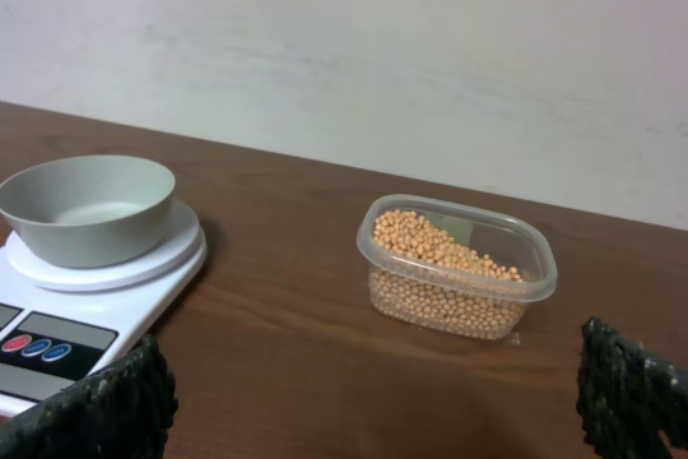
1. Does aligning the hand with the scale @ (55, 319) involve moving right?
No
2. how far sideways is the bowl @ (83, 204) from the tool tip
Give it in inches.
Left: 9.8in
3. How far in the gripper's pointing direction does the bowl @ (83, 204) lie beyond the fingertips, in inches?
10.3in
